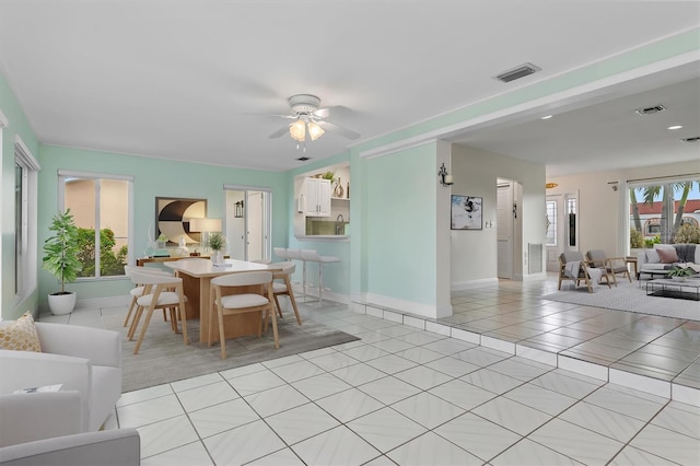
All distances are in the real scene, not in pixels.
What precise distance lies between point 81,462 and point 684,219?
11060 millimetres

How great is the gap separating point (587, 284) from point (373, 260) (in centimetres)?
400

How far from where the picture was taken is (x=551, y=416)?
7.83 ft

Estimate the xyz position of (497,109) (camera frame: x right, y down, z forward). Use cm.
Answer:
(150, -125, 371)

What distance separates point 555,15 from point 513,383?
2675 mm

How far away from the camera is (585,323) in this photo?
14.3 feet

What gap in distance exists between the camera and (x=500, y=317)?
4641mm

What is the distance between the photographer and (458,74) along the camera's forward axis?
326cm

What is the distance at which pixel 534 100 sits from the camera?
341 cm

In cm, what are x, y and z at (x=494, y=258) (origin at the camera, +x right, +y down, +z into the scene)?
(295, 52, 740)

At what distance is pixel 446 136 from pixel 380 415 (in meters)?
3.25

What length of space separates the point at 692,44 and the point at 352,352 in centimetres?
362

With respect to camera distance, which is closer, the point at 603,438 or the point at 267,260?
the point at 603,438

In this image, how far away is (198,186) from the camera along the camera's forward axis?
7008 mm

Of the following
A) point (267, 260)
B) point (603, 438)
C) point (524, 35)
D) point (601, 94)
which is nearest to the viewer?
point (603, 438)

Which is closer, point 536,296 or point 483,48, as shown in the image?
point 483,48

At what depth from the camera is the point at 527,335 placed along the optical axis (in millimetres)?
3861

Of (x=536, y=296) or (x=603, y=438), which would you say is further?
(x=536, y=296)

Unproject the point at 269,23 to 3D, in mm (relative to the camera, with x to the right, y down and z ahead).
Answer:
(-536, -1396, 2428)

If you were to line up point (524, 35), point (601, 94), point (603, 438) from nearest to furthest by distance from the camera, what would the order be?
1. point (603, 438)
2. point (524, 35)
3. point (601, 94)

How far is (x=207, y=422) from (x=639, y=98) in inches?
208

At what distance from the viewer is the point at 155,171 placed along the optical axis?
6.55 m

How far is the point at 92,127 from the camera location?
188 inches
